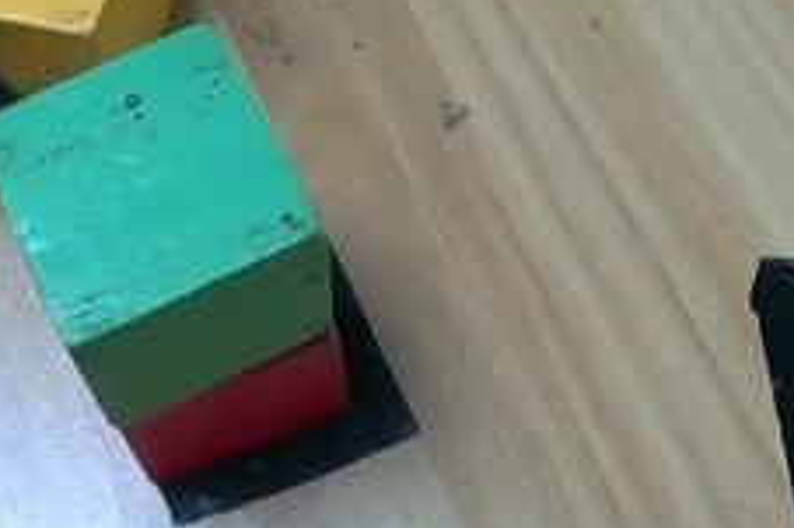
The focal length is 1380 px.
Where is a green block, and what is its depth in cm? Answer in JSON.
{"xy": [148, 183], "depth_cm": 20.6}
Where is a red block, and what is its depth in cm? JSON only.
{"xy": [295, 389], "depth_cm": 24.4}
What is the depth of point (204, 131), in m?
0.209
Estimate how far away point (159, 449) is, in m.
0.244
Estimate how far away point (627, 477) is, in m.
0.252
